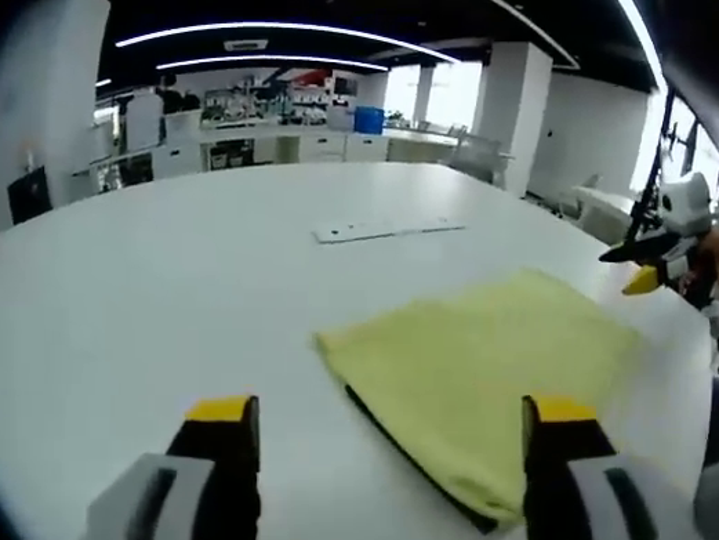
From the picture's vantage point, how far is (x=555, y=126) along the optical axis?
3765 millimetres

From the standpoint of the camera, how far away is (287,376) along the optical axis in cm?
22.2

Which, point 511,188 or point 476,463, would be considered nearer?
point 476,463

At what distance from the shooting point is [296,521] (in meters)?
0.122

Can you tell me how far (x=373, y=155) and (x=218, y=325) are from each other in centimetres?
245.4

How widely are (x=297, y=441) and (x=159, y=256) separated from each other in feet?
1.156

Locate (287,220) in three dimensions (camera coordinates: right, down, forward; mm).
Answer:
(-127, -87, 499)

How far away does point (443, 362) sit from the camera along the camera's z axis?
24.0 centimetres

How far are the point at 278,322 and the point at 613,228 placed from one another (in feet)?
8.615

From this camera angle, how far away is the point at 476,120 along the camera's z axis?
14.282ft

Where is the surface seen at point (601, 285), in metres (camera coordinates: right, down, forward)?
(0.435, 0.025, 0.396)

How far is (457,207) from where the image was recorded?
658 millimetres

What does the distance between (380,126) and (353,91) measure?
2.928m

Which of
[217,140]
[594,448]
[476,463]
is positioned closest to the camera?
[594,448]

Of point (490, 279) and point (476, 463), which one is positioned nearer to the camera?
point (476, 463)

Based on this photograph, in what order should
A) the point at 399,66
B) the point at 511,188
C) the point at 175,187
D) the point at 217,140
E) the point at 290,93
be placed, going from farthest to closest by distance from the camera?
the point at 399,66, the point at 290,93, the point at 511,188, the point at 217,140, the point at 175,187

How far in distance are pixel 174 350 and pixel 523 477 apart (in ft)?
1.010

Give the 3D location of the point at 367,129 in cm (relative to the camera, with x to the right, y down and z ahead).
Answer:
(5.4, -130.8, 249.7)

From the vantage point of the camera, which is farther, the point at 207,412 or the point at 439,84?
the point at 439,84

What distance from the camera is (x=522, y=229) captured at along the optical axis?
1.905 feet

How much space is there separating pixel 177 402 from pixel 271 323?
0.400 feet

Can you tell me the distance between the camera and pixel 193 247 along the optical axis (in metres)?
0.394

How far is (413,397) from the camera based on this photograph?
206 mm
